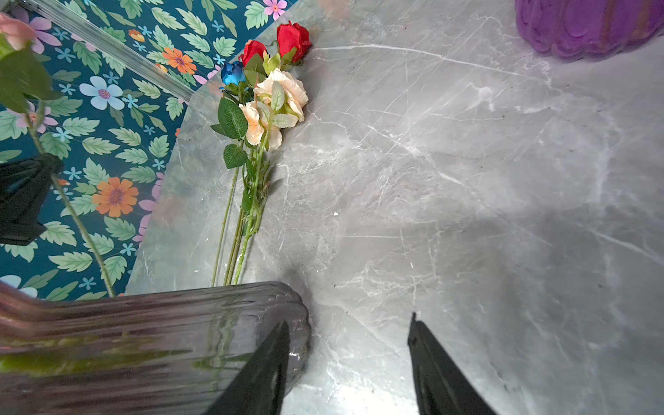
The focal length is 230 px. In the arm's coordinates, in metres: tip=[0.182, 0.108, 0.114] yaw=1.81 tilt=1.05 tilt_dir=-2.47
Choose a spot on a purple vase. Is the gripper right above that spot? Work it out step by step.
Purple vase: at (572, 29)
Where the gripper would land: (429, 324)
Error right in the image: about 0.133 m
Error up in the image: about 0.171 m
Image right, in the arm's axes = (cos(yaw), sin(yaw)) = (cos(1.81), sin(1.81)) = (-0.237, 0.972)
Image up, in the arm's axes = (-sin(yaw), cos(yaw)) = (-0.972, -0.237)
Move = error right * image right + error up * image up = 0.133 * (-0.237, 0.972) + 0.171 * (-0.972, -0.237) = (-0.198, 0.089) m
Target = tip + move = (0.182, 0.108) + (-0.198, 0.089) = (-0.016, 0.197) m
Length of the move = sqrt((-0.198)^2 + 0.089^2) = 0.217 m
Lined up (within 0.02 m)? 0.217 >= 0.02, so no
